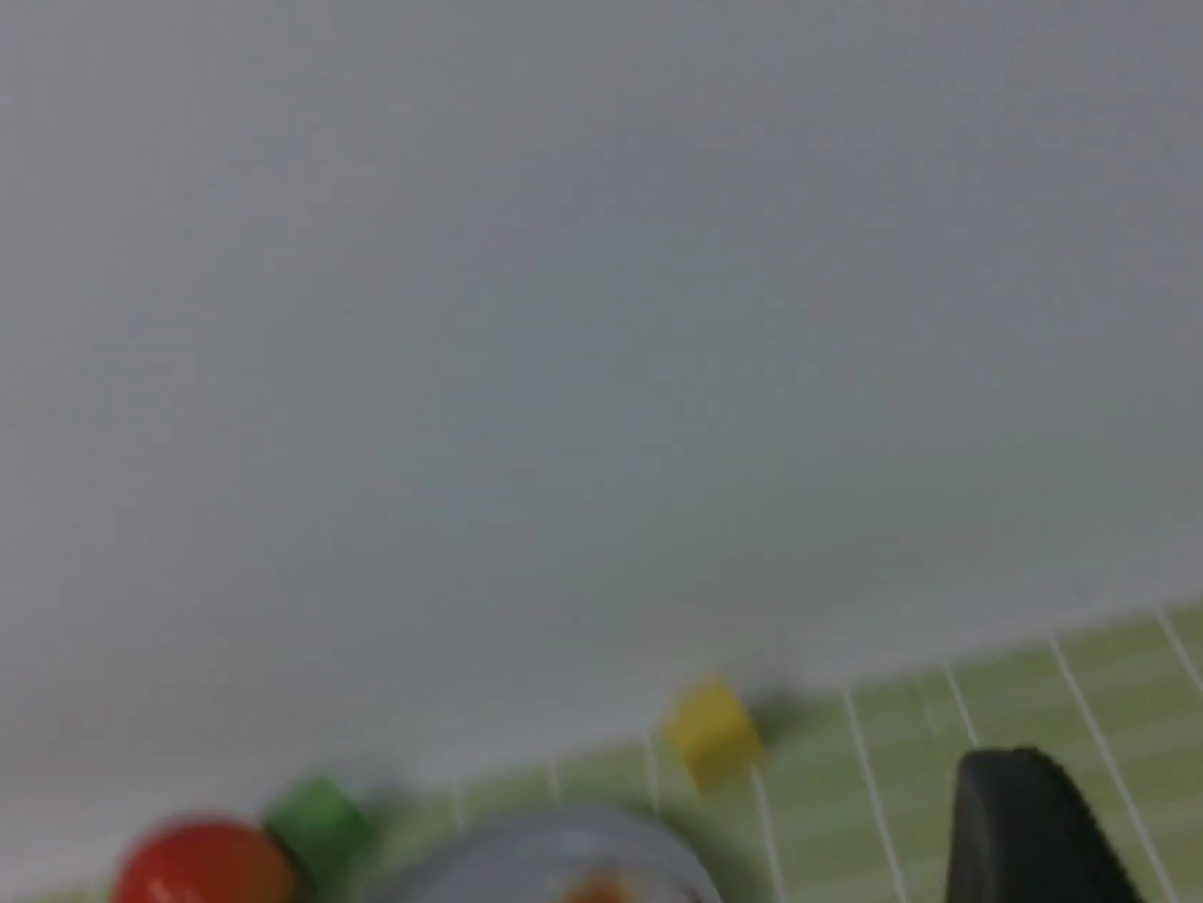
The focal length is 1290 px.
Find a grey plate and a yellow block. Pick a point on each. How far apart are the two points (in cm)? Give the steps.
Grey plate: at (468, 900), depth ≈ 57.9 cm
Yellow block: at (714, 741), depth ≈ 56.6 cm
Gap across the image ≈ 13.2 cm
Depth gap = 57.9 − 56.6 = 1.3 cm
Straight-line distance = √(gap across the image² + depth gap²) = √(13.2² + 1.3²) = 13.3 cm
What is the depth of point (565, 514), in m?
0.552
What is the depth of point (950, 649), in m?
0.605
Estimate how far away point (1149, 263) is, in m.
0.488
